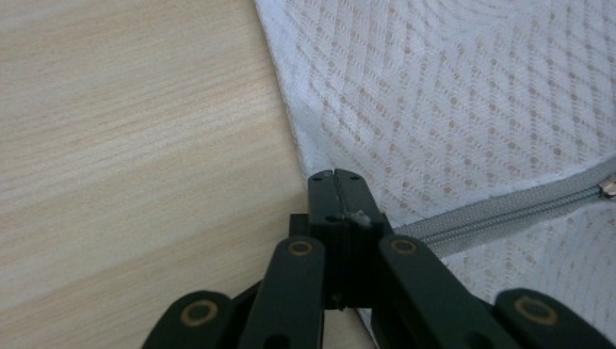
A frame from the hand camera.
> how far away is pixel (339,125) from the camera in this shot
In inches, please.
It's 5.4 in away.
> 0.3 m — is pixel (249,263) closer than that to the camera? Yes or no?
yes
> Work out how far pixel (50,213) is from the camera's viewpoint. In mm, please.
116 mm.
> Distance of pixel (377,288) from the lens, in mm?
About 75 mm.
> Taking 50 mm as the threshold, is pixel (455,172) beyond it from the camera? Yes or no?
yes
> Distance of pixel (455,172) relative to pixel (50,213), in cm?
Roughly 15.7 cm in a straight line.
